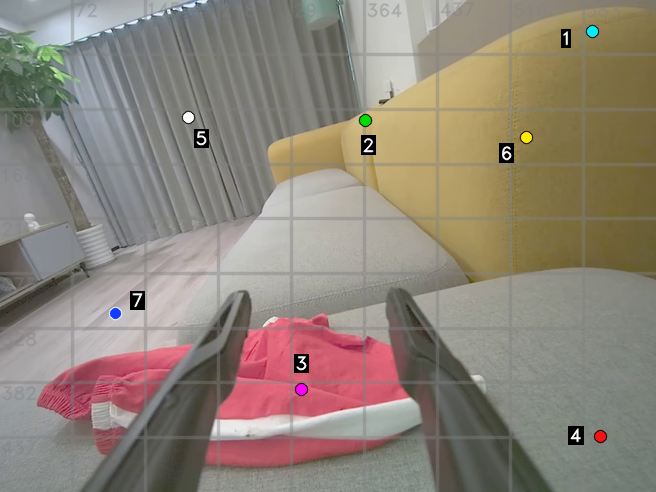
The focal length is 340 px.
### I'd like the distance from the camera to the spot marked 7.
1.68 m

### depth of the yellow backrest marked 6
0.49 m

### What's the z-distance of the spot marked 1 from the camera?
0.47 m

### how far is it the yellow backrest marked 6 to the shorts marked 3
0.47 m

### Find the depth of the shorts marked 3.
0.25 m

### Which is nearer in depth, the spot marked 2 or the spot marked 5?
the spot marked 2

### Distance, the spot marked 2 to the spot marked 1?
1.25 m

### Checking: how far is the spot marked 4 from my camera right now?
0.20 m

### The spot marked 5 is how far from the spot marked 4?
3.78 m

